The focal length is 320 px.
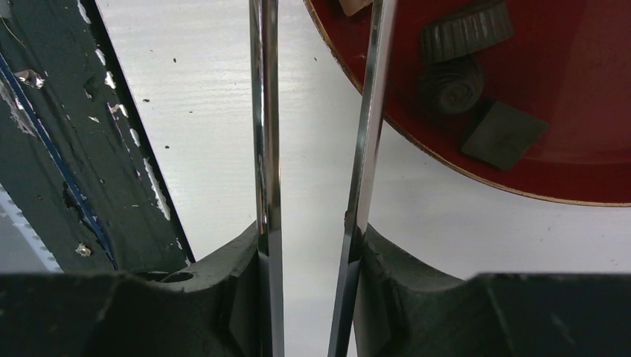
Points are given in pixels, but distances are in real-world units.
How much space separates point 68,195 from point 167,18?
0.14 meters

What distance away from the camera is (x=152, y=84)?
174 mm

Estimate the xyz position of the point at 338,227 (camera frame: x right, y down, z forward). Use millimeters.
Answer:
(16, 31, 209)

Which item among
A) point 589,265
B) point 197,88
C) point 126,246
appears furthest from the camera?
point 126,246

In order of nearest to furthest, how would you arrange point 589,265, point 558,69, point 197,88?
point 558,69 → point 197,88 → point 589,265

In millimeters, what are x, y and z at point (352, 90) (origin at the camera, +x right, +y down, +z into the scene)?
(19, -45, 163)

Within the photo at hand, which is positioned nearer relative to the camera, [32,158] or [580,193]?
[580,193]

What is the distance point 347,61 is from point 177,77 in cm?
9.5

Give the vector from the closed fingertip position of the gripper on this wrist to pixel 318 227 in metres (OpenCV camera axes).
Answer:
(0.005, 0.015, 0.062)

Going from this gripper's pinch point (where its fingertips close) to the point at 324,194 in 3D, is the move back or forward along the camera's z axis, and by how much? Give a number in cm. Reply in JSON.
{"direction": "forward", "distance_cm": 4.8}

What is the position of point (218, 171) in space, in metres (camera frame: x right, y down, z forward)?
(-0.059, -0.005, 0.198)

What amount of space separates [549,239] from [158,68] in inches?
9.70

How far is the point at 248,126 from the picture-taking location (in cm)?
18.0

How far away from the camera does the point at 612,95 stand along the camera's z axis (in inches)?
5.79

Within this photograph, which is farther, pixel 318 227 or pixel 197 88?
pixel 318 227

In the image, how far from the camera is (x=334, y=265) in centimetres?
22.6

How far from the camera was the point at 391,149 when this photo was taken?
177 millimetres

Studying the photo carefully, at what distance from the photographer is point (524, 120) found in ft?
0.46

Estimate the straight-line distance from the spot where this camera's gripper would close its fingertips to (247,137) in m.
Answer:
0.07

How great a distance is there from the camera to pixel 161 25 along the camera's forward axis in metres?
0.16

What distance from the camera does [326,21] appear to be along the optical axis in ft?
0.42

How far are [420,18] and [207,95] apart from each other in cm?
11.2

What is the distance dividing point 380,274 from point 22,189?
0.26 meters

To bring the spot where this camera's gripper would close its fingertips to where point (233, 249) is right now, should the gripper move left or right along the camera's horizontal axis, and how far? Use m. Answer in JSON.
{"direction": "left", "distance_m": 0.022}

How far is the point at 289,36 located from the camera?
0.15 meters

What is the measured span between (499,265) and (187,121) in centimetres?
21.5

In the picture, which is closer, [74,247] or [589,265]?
[589,265]
